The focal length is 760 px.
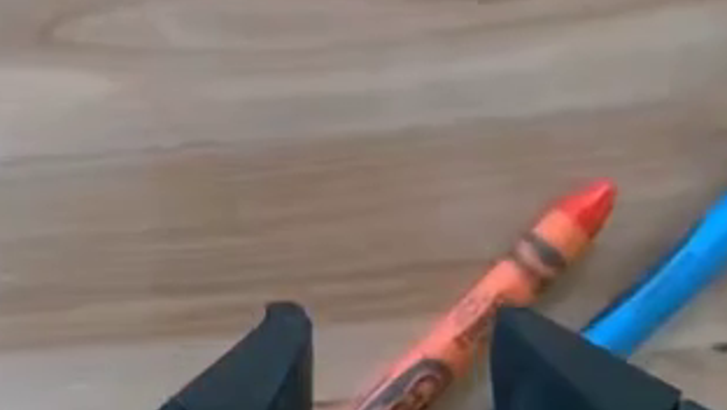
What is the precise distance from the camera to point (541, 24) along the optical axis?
13.1 cm

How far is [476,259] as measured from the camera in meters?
0.132

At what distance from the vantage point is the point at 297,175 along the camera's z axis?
127 mm

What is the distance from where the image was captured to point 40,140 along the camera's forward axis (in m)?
0.121

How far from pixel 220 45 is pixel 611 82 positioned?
2.67 inches

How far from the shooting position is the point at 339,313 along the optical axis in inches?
5.07

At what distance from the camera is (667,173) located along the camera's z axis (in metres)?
0.135

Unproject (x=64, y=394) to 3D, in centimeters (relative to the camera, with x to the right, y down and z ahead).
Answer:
(-5.0, 3.1, 12.3)

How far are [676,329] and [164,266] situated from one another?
3.57 inches

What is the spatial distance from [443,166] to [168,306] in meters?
0.052

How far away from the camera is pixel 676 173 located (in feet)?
0.445

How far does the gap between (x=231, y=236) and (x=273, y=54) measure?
0.031 m

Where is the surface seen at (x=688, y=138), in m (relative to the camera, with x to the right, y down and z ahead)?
(0.058, -0.012, 0.136)

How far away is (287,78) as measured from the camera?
126 millimetres
